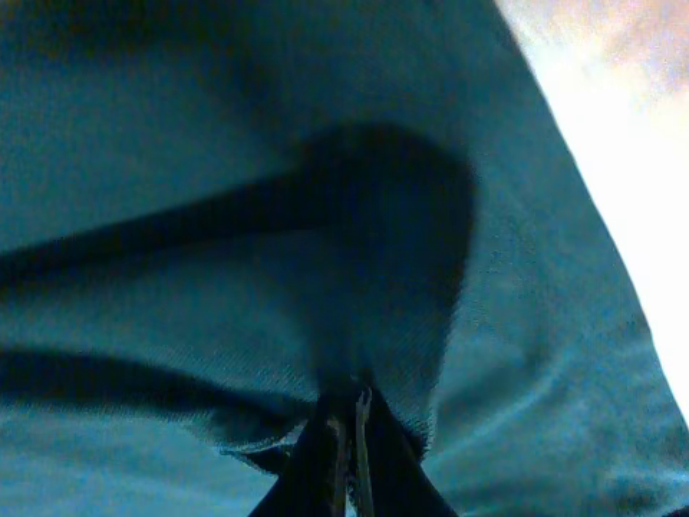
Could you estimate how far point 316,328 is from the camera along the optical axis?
0.449ft

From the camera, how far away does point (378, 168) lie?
0.109 meters

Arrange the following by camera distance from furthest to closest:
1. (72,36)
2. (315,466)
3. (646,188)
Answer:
(646,188), (72,36), (315,466)

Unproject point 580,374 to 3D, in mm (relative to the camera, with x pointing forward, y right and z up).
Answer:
(160, 82, -40)

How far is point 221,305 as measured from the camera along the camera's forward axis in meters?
0.133

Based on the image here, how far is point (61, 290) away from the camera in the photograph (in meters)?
0.129

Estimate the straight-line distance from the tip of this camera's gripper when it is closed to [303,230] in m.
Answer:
0.049

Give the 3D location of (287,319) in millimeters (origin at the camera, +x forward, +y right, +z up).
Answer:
(135, -16, -18)

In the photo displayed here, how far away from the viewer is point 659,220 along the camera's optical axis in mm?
118

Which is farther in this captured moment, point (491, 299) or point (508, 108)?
point (491, 299)

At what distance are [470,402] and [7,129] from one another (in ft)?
0.513

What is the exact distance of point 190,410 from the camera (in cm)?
15.5

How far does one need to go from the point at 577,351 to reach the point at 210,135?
0.131 m

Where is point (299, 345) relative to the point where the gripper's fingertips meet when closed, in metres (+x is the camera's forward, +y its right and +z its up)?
(0.045, -0.014, 0.008)

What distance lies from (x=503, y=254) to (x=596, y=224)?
2.4 centimetres

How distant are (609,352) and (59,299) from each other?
6.74 inches

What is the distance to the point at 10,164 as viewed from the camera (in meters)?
0.106

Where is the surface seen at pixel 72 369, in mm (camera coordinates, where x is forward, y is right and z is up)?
(146, -86, -35)

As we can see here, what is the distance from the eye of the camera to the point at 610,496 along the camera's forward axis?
215 millimetres

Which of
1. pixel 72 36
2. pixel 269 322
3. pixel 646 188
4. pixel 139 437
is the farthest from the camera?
pixel 139 437

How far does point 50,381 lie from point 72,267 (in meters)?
0.048

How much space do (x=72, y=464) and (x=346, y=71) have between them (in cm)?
18.6

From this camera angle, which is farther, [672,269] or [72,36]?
[672,269]

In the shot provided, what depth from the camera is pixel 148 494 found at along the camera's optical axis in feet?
0.670

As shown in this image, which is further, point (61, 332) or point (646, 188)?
point (61, 332)

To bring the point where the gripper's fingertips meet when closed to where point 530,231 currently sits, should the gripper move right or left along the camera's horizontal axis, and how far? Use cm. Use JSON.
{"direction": "right", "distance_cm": 4.8}

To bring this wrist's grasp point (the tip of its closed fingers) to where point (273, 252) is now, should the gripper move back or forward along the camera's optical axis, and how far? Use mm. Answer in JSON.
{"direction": "forward", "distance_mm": 28}
